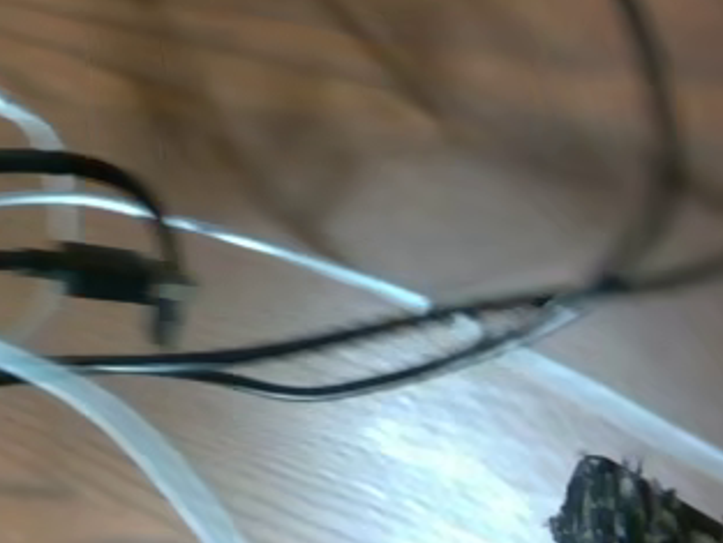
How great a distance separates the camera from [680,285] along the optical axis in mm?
223

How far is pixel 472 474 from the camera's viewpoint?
0.256 meters

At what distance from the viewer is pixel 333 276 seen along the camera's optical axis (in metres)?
0.261

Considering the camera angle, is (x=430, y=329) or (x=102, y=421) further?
(x=102, y=421)

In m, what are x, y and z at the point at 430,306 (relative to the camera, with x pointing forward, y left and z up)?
(0.250, -0.021, -0.011)

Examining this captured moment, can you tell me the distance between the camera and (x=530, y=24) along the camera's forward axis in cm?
22.4

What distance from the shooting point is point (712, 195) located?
21.6 centimetres

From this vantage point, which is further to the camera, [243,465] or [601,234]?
[243,465]

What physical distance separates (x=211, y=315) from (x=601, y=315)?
13.6 cm

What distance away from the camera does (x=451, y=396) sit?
253mm

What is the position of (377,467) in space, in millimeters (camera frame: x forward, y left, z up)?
(268, -5, -69)

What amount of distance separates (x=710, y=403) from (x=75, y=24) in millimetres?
253

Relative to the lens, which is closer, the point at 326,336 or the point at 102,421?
the point at 326,336

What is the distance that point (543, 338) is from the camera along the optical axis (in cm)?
23.9

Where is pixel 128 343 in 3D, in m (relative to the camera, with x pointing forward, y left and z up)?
(0.301, 0.097, -0.030)

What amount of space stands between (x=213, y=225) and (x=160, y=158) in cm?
3.4

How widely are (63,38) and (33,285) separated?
108 mm

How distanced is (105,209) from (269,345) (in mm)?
89

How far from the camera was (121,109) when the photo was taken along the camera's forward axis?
0.281 m

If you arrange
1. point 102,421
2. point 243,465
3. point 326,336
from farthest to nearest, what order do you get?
point 102,421
point 243,465
point 326,336

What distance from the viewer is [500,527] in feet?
0.838

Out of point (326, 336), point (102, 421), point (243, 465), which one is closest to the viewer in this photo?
point (326, 336)

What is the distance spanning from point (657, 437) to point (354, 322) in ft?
0.315
